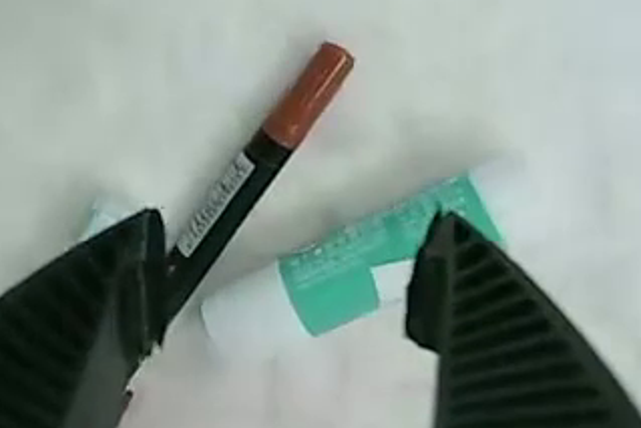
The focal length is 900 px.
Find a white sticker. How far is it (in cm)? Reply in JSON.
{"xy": [240, 167], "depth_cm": 22.7}
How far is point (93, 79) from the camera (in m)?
0.231
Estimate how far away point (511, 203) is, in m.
0.219
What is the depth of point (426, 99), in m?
0.221
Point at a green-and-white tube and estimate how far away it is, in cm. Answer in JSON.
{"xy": [342, 278], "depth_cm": 21.4}
